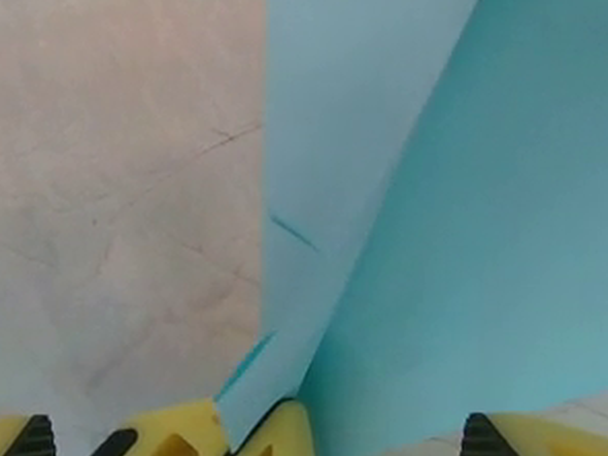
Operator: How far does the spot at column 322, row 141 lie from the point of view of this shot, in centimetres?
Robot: 19 centimetres or so.
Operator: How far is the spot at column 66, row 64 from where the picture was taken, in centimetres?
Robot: Approximately 25 centimetres.
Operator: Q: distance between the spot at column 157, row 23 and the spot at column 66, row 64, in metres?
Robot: About 0.05 metres, straight-line.
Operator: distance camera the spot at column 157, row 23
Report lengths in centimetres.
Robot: 21 centimetres.
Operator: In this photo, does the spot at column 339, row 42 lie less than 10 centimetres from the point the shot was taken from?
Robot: no
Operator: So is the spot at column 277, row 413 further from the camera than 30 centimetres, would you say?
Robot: no
